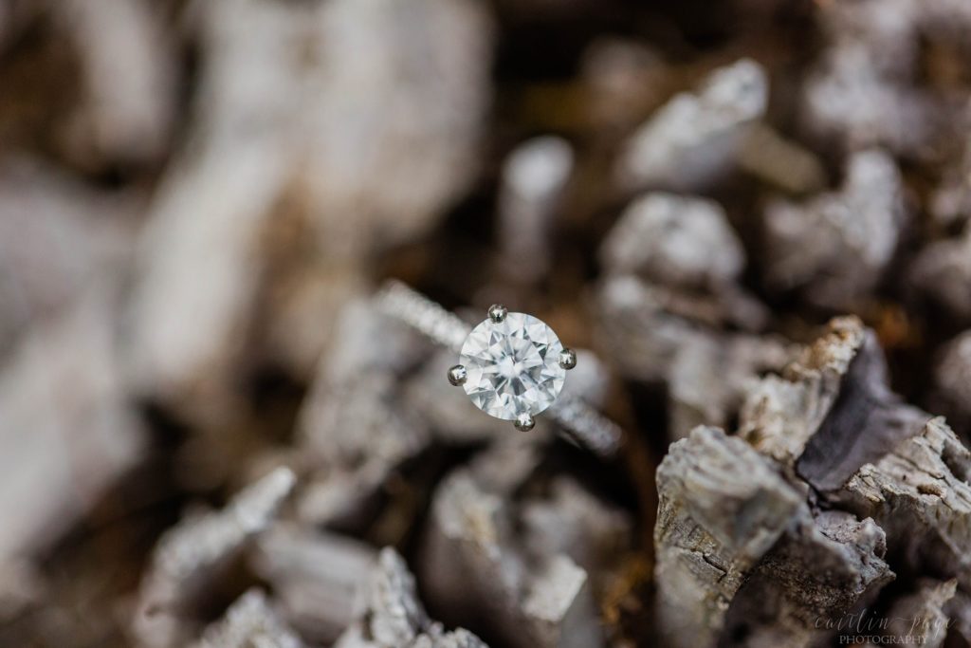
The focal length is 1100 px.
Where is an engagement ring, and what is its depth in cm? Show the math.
Pixel: (506, 365)
Endpoints: (386, 286), (618, 441)
Size in the image = √((618 − 386)² + (441 − 286)²) = 279 px
Physical size ≈ 1.6 cm
Distance from the camera = focal length × physical size ÷ size in the image = 1100 × 1.6 ÷ 279 = 6.3 cm
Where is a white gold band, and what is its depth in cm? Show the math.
Pixel: (453, 338)
Endpoints: (381, 287), (616, 447)
Size in the image = √((616 − 381)² + (447 − 287)²) = 284 px
Physical size ≈ 1.8 cm
Distance from the camera = focal length × physical size ÷ size in the image = 1100 × 1.8 ÷ 284 = 7.0 cm
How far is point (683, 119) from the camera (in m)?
0.075
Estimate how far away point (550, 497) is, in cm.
7.0
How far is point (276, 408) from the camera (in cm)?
9.3
